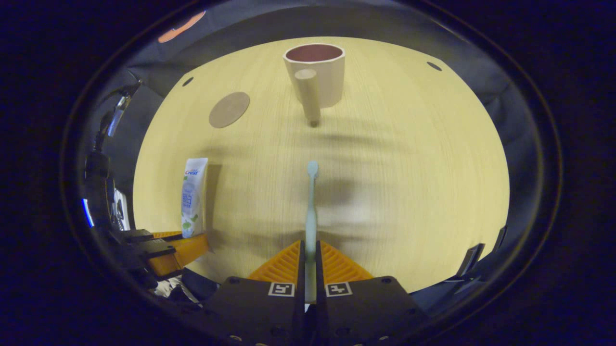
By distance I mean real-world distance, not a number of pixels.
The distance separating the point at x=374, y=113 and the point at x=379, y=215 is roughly 177 millimeters.
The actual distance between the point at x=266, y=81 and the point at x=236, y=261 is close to 385 millimeters.
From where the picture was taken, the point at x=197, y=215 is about 143 millimeters away.
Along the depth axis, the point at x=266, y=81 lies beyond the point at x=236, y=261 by 72 millimeters.
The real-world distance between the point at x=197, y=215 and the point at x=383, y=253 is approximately 246 millimeters.
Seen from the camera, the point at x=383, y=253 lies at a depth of 170 millimeters.
